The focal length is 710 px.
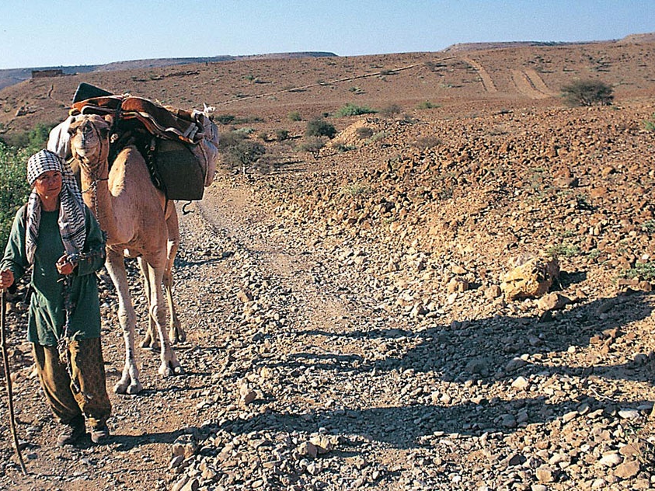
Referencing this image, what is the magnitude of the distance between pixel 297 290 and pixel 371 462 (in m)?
3.67

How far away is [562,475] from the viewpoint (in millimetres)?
4020

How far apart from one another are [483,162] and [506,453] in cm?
844

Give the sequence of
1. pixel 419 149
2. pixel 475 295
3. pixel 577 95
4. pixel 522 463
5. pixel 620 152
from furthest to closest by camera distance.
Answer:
pixel 577 95
pixel 419 149
pixel 620 152
pixel 475 295
pixel 522 463

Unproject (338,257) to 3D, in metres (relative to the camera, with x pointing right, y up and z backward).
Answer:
(0.14, -0.16, -9.39)

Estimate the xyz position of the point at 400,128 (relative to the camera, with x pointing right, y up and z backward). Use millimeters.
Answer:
(2061, 3321, -20260)

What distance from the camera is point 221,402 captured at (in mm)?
5277

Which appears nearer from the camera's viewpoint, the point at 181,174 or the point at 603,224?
the point at 181,174

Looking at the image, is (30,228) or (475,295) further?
(475,295)

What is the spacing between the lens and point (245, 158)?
1773cm

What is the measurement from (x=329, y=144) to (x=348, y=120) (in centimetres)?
759

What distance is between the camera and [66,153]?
5.28 metres

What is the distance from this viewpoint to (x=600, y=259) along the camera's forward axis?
23.6 ft

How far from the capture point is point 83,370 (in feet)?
14.8

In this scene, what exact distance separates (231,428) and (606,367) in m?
2.73

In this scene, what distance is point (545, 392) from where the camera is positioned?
5.02 metres

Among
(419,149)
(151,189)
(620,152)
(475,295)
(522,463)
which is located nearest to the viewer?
(522,463)

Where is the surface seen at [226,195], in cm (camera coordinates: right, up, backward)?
(-209, 104, -1451)

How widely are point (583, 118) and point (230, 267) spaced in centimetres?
1154

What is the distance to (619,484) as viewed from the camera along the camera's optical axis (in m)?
3.81

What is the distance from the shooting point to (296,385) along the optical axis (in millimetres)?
5497

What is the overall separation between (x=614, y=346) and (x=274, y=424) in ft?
8.78

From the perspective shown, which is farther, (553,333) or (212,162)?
(212,162)
